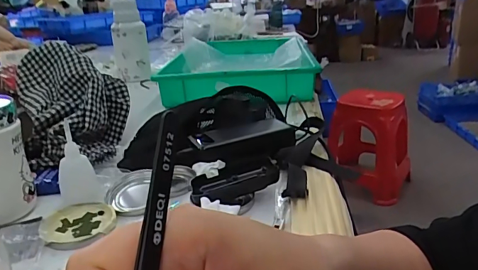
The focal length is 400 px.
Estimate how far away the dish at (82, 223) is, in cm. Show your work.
Endpoints: (43, 240), (113, 209)
True size ≈ 8.8 cm
Size in the image = √((113 - 43)² + (240 - 209)²) = 77 px
Depth = focal length × true size / size in the image = 400 × 8.8 / 77 = 45.7 cm
